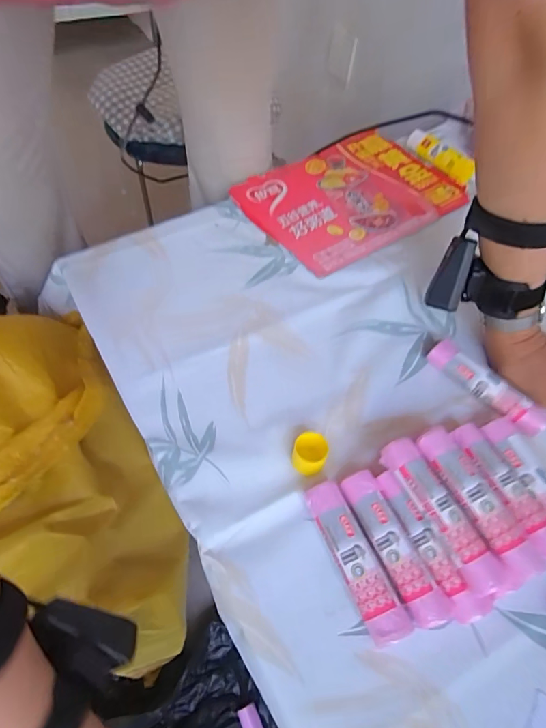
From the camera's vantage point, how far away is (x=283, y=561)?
0.325m

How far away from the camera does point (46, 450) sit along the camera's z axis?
1.301 feet

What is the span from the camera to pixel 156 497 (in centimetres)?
45.8

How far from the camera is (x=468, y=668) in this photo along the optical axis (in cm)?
29.6

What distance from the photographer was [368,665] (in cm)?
28.9

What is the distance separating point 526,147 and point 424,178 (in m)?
0.316

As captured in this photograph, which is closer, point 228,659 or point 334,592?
point 334,592

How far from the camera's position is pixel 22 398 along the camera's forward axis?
427 millimetres

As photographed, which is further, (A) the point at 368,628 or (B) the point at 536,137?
(B) the point at 536,137

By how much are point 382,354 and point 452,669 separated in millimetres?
277

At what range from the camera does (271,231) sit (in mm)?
555

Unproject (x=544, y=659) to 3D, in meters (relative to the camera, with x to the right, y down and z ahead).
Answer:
(0.195, 0.214, 0.302)

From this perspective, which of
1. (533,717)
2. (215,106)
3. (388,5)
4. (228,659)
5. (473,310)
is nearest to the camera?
(533,717)

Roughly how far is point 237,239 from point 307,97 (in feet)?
2.612

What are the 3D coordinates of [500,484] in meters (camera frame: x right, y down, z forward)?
(0.185, 0.100, 0.351)

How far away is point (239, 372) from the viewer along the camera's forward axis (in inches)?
17.07

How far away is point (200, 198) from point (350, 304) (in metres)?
0.324

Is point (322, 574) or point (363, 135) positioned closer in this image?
point (322, 574)

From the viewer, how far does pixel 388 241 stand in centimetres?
55.4

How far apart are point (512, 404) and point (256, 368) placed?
0.245m

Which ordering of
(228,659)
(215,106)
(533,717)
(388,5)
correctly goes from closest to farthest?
1. (533,717)
2. (215,106)
3. (228,659)
4. (388,5)

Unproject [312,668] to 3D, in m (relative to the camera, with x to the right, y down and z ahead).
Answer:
(0.027, 0.216, 0.286)

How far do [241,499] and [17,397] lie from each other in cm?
26.2
